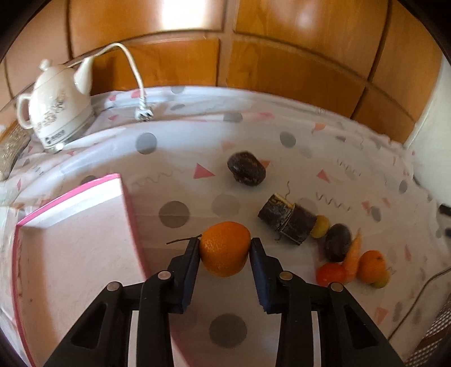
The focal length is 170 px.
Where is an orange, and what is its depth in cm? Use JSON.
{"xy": [225, 248], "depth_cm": 10.4}
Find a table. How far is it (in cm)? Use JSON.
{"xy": [174, 158], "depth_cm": 20.9}
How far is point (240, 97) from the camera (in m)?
0.309
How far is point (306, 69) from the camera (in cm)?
27.1
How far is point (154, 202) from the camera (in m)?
0.168
